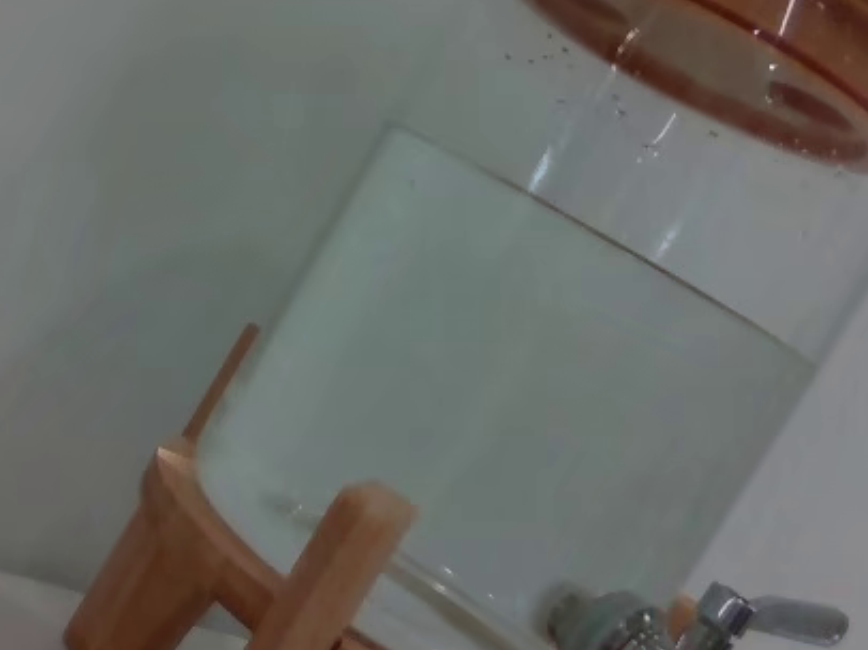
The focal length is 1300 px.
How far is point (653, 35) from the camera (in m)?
0.326
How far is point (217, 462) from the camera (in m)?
0.385
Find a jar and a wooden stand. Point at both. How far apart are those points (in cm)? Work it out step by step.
Jar: pixel (665, 142), depth ≈ 32.9 cm
Wooden stand: pixel (180, 563), depth ≈ 36.3 cm
Gap across the image ≈ 16.8 cm
Depth gap = 36.3 − 32.9 = 3.4 cm
Distance = √(gap across the image² + depth gap²) = √(16.8² + 3.4²) = 17.1 cm
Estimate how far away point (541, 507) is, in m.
0.343
